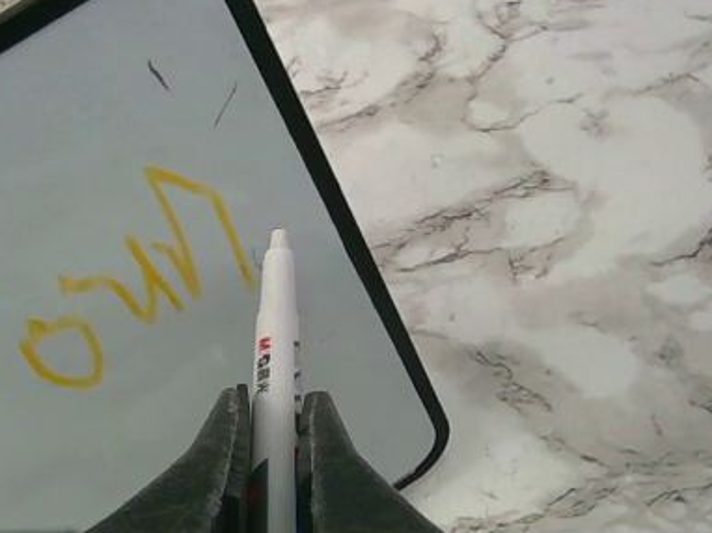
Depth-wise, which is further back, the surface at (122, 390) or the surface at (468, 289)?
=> The surface at (468, 289)
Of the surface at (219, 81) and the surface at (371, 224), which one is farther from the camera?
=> The surface at (371, 224)
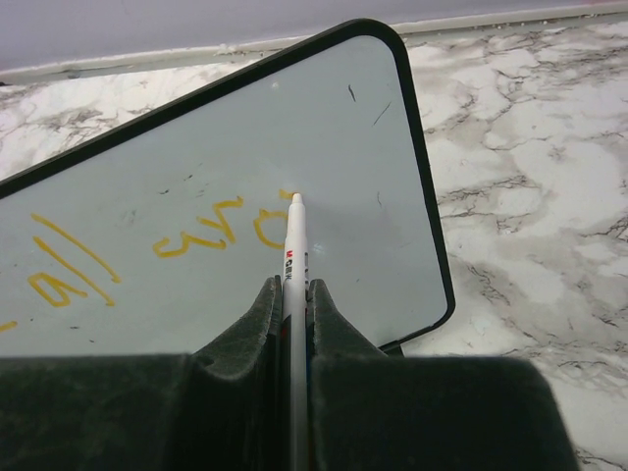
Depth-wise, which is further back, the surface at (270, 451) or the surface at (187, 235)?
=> The surface at (187, 235)
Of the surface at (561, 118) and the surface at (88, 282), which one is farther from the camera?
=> The surface at (561, 118)
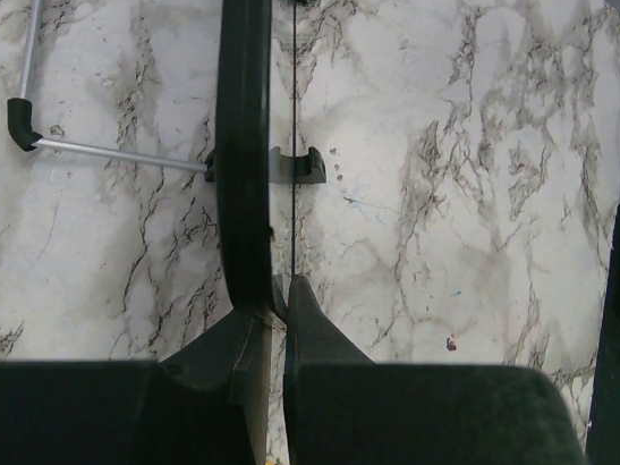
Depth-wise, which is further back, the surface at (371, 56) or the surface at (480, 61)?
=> The surface at (480, 61)
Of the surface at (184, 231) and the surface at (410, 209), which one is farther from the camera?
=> The surface at (410, 209)
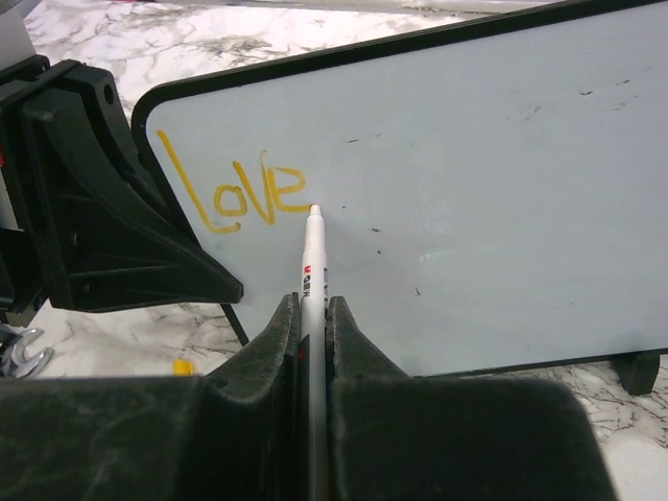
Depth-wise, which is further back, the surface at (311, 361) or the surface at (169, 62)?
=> The surface at (169, 62)
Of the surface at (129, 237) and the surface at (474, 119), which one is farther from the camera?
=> The surface at (129, 237)
